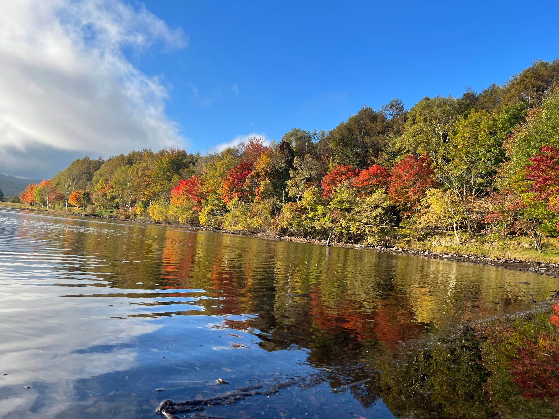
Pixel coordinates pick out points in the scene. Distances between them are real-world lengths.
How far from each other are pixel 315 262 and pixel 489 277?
9.81 meters

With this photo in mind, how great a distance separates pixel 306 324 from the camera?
7228 millimetres

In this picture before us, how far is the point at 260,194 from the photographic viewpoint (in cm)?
6056

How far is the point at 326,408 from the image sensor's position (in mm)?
3750

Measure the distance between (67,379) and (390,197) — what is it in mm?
42559

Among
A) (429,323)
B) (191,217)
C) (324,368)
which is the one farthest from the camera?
(191,217)

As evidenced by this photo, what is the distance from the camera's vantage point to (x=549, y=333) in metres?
7.22

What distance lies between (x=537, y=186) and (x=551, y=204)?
1785 mm

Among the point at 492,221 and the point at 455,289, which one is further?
the point at 492,221

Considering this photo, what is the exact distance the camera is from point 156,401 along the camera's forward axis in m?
3.74

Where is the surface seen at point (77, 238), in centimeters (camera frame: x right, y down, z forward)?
(-1404, 205, 2377)

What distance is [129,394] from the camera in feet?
12.7

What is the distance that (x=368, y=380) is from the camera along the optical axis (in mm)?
4565

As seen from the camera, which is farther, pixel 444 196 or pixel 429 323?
pixel 444 196

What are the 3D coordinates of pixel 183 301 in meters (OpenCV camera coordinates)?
(-2.50, 2.40, 8.82)

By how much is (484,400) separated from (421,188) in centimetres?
4035

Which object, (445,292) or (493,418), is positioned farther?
(445,292)

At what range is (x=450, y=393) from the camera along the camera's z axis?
424 cm

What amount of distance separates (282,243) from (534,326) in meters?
30.9

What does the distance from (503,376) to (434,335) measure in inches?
80.8

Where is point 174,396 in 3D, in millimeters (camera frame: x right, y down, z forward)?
(-1193, 2136, 3872)

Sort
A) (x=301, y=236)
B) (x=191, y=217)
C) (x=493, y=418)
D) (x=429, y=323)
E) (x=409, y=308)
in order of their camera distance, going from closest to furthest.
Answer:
(x=493, y=418) < (x=429, y=323) < (x=409, y=308) < (x=301, y=236) < (x=191, y=217)

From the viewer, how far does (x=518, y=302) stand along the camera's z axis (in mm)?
11119
